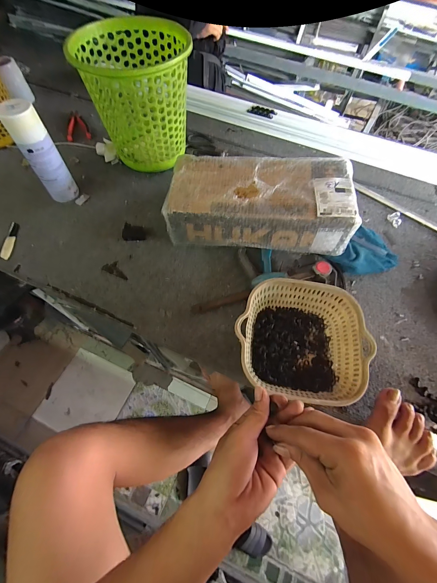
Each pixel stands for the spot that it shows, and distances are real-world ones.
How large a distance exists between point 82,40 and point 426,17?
193.0 cm

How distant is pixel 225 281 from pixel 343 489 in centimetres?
40.6

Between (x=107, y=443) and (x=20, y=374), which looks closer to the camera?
(x=107, y=443)

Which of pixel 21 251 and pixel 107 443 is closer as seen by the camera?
pixel 107 443

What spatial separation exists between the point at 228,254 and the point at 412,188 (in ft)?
1.918

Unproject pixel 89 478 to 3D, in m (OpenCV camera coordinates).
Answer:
(-0.188, 0.271, 0.373)

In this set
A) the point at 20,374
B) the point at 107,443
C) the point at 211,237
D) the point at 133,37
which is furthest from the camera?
the point at 20,374

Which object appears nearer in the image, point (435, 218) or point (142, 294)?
point (142, 294)

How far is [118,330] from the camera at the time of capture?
92.8 centimetres

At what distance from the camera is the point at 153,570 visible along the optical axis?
0.815ft

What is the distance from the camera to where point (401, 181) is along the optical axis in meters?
0.746

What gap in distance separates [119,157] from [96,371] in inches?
50.38

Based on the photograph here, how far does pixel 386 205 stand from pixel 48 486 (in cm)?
89.6

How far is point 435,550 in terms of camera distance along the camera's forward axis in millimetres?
202

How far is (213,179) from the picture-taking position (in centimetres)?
54.5

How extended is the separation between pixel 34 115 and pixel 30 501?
665 millimetres

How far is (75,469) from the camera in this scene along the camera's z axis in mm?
367

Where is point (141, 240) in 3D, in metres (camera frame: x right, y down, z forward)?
(-0.186, -0.125, 0.624)

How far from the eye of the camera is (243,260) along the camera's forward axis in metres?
0.569

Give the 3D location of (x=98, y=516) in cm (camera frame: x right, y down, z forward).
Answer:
(-16.9, 31.7, 36.3)

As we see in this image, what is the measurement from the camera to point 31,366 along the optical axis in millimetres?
1609

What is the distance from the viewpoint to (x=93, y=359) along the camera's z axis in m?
1.591

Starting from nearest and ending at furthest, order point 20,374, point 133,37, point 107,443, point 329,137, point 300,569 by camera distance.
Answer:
point 107,443 → point 133,37 → point 329,137 → point 300,569 → point 20,374
